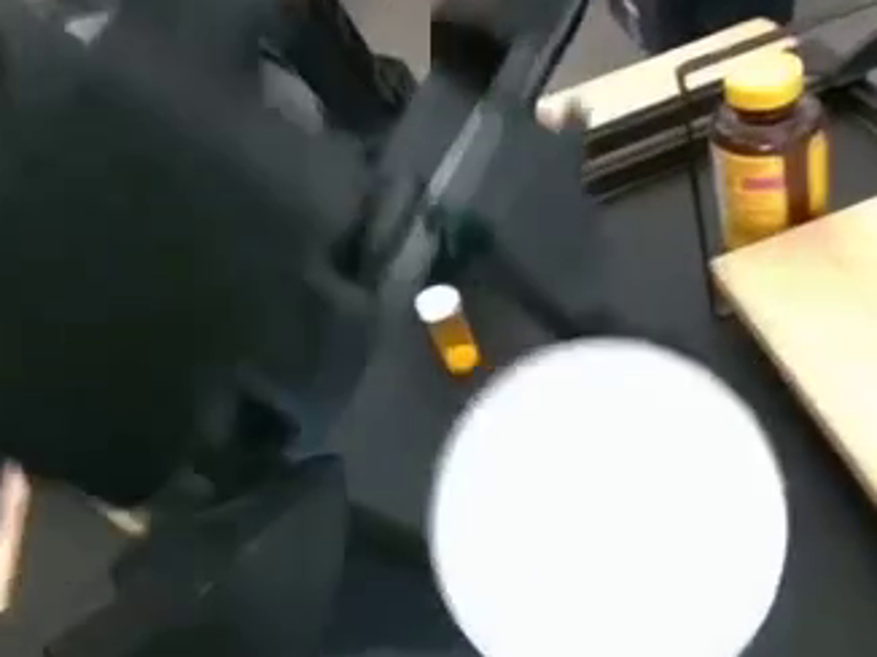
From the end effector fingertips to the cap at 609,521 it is 0.008 m.
